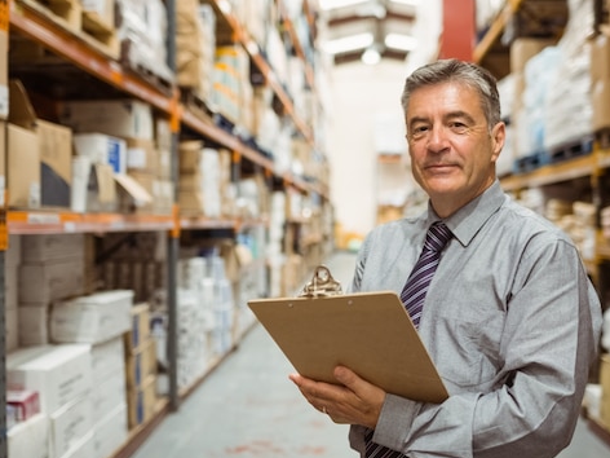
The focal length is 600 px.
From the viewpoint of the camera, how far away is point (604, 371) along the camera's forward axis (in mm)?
3431

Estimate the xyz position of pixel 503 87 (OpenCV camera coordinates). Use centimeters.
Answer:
(179, -128, 547)

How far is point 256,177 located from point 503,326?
570 centimetres

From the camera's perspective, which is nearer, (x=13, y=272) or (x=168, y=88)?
(x=13, y=272)

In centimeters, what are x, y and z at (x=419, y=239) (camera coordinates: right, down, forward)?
(29, 3, 151)

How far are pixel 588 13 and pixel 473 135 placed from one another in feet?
9.48

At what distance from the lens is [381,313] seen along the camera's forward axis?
107 centimetres

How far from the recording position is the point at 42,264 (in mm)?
2851

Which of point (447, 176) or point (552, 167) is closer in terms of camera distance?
point (447, 176)

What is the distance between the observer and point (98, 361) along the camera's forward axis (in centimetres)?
289

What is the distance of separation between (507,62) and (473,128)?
5.80m

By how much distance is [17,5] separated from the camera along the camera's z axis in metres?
2.10

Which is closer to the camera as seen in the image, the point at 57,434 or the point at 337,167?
the point at 57,434

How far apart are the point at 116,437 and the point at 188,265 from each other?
1.63 meters

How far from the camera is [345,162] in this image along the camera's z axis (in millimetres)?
18519

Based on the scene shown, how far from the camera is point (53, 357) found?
2.52 metres

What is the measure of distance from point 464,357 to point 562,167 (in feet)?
10.6

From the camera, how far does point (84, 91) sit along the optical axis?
3.73m

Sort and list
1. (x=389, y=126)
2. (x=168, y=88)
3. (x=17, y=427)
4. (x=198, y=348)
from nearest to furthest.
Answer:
1. (x=17, y=427)
2. (x=168, y=88)
3. (x=198, y=348)
4. (x=389, y=126)

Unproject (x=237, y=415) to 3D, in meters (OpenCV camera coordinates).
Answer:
(-0.43, 1.19, 3.84)

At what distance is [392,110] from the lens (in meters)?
18.7

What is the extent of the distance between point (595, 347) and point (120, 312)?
2.40m

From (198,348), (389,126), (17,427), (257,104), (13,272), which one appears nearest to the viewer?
(17,427)
